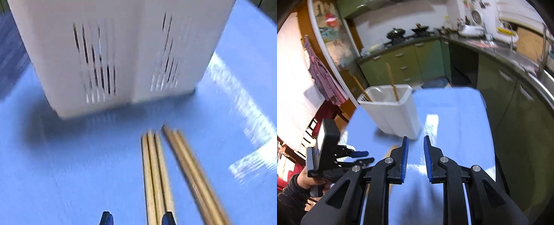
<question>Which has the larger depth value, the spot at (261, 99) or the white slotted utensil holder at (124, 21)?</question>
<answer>spot at (261, 99)</answer>
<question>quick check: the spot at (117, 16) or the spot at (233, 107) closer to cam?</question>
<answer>spot at (117, 16)</answer>
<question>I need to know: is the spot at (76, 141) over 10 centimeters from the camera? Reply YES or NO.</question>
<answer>YES.</answer>
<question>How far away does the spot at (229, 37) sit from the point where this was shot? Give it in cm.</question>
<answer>28.8</answer>
